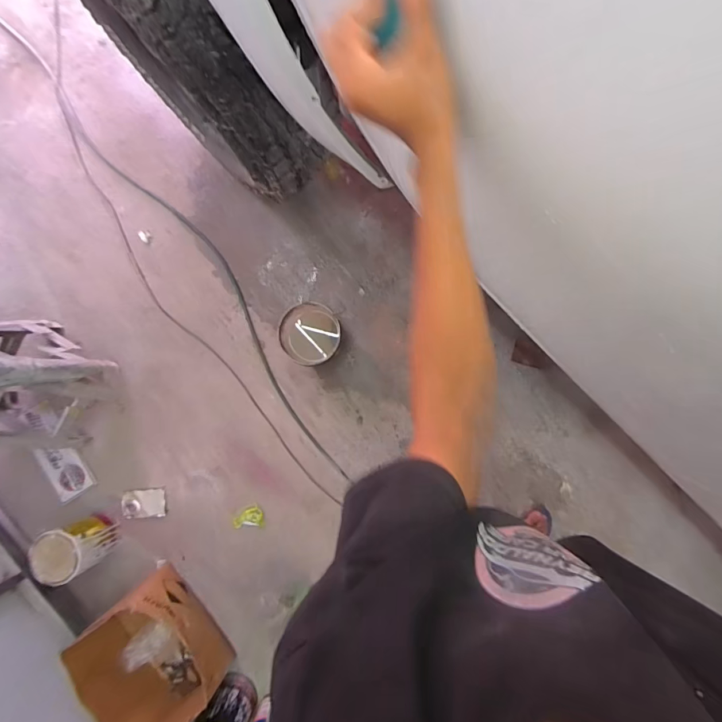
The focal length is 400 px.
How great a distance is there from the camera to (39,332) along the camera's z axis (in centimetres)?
146.0

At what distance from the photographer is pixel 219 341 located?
60.41 inches

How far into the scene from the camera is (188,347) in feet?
5.057

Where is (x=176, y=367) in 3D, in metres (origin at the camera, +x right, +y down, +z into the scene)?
(-0.706, 0.023, 1.545)

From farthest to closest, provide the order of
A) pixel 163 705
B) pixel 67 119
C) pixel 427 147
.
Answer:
1. pixel 67 119
2. pixel 163 705
3. pixel 427 147

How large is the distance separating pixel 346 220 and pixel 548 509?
4.189 ft

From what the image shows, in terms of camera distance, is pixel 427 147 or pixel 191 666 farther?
pixel 191 666

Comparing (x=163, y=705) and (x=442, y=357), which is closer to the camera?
(x=442, y=357)

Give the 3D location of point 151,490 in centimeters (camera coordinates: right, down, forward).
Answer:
(-79.5, 49.2, 153.5)

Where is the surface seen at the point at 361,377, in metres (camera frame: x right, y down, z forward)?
(0.001, 0.065, 1.541)

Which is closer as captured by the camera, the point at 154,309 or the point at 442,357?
the point at 442,357

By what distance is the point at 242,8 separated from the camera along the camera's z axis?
560 mm

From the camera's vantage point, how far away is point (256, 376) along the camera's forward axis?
1.513 meters

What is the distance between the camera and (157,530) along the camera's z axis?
5.088 ft

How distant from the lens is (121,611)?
133.8 centimetres

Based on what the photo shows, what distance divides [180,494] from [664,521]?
68.56 inches

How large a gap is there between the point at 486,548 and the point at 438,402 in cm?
12.8

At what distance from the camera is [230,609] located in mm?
1557

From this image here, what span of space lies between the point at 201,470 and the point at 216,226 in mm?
935

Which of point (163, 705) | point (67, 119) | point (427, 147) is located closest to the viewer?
point (427, 147)

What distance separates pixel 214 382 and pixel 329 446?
0.499 meters

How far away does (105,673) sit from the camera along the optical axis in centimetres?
133.1

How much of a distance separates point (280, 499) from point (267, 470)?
13.5 centimetres
